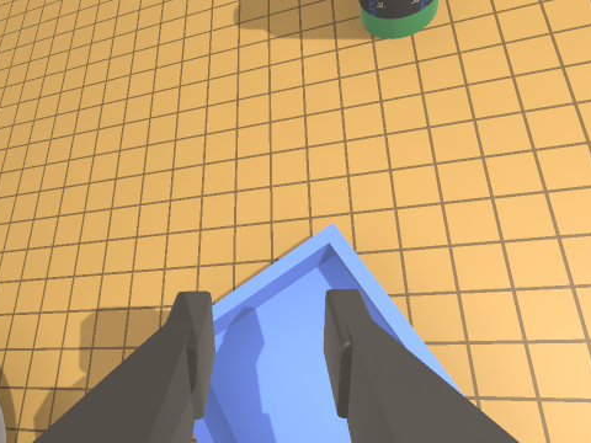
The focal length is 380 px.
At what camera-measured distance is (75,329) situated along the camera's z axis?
218mm

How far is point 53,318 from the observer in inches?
8.81

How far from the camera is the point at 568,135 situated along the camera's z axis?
0.19 m

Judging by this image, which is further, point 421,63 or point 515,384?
point 421,63

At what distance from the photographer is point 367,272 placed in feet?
0.55

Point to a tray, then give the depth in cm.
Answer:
[287,346], 18.6 cm

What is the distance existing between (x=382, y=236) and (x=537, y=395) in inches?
3.46

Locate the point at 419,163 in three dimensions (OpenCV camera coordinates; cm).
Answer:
(6.3, -3.0, 20.5)

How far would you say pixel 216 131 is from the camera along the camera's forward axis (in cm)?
24.2

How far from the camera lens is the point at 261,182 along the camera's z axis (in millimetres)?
222

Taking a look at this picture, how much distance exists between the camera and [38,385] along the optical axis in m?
0.21

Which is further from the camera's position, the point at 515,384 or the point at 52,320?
the point at 52,320

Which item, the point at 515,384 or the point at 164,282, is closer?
the point at 515,384

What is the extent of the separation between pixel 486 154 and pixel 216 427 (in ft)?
0.60

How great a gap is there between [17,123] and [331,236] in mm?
281

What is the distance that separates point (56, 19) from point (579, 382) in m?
0.44

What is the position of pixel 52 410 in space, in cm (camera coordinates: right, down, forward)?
(-13.7, 10.7, 20.4)

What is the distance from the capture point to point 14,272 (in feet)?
0.80
